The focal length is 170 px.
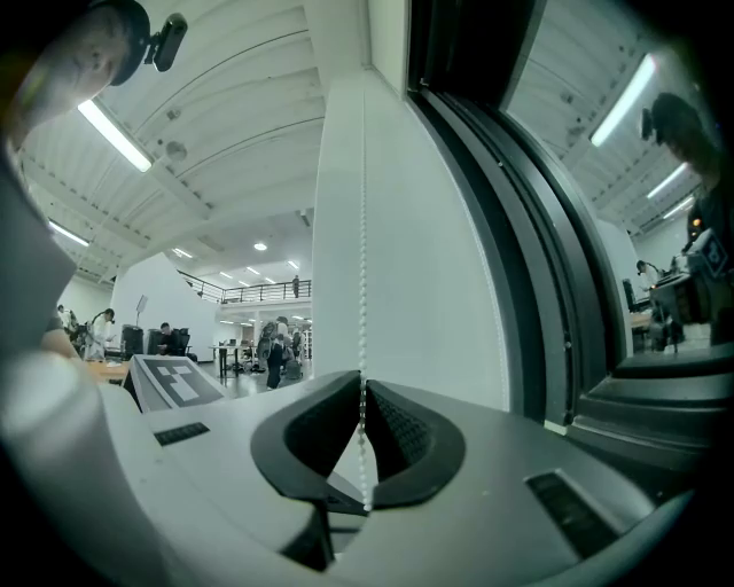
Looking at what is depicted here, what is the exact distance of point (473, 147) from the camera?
0.216 m

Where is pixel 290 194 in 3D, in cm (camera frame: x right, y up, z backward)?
(-72.6, 102.5, -154.9)

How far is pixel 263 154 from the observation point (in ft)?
3.687

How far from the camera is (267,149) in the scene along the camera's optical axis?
109.5cm

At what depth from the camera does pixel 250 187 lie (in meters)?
1.438

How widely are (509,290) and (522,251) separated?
2.32 inches

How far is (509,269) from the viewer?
178mm

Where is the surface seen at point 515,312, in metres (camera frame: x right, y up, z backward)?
(0.182, -0.021, -0.167)

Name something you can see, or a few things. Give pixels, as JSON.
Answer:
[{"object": "bead chain", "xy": [364, 229]}]

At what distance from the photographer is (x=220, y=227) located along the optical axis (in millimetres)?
1699

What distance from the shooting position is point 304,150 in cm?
117.4

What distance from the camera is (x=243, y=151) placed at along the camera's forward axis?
1.049 m

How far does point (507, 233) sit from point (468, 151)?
0.592 feet

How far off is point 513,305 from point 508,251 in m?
0.071
